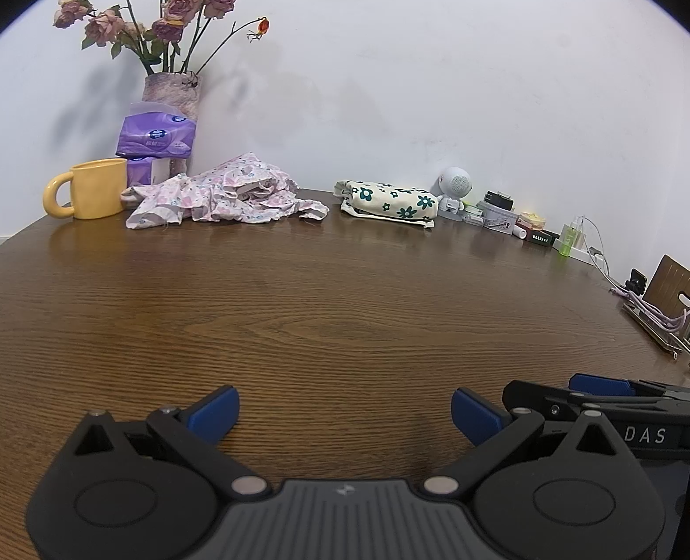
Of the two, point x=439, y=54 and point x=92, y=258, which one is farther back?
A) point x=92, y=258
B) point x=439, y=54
B)
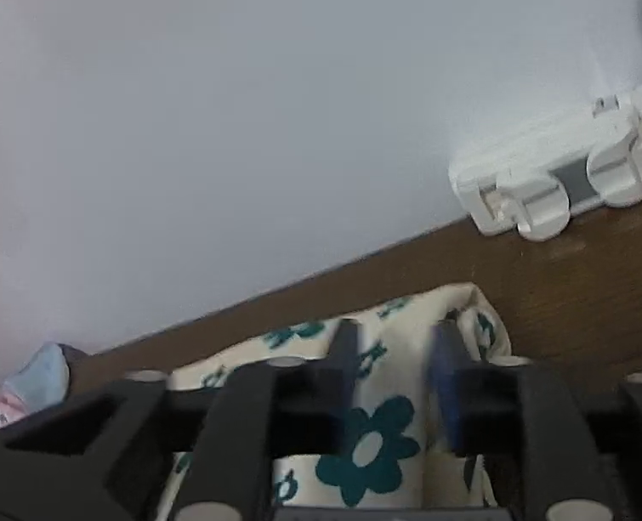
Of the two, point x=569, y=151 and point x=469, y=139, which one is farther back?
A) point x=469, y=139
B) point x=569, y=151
A)
